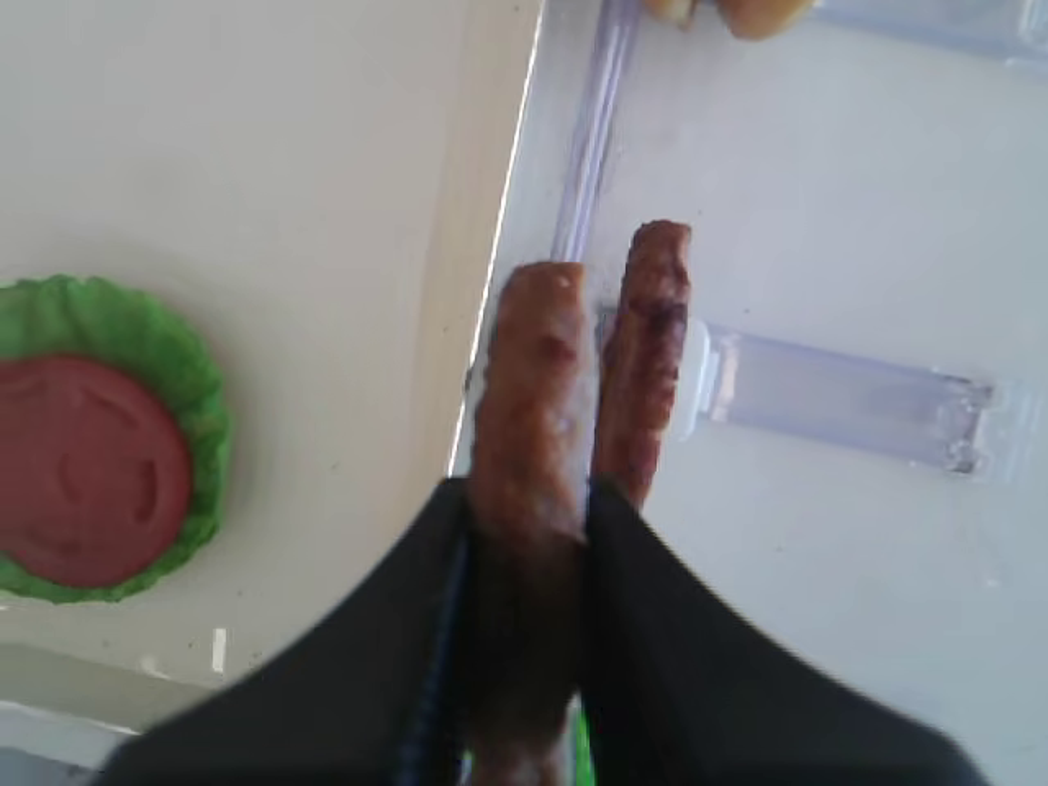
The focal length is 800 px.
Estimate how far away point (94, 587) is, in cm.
28.3
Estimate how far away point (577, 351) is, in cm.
10.9
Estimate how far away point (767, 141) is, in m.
0.287
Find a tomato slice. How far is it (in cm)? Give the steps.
Position in the image: (95, 465)
Endpoints: (95, 362), (95, 587)
Apparent size = 587 - 362 = 225 px
True size ~ 7.9 cm
Depth = focal length * true size / apparent size = 800 * 7.9 / 225 = 28.1 cm
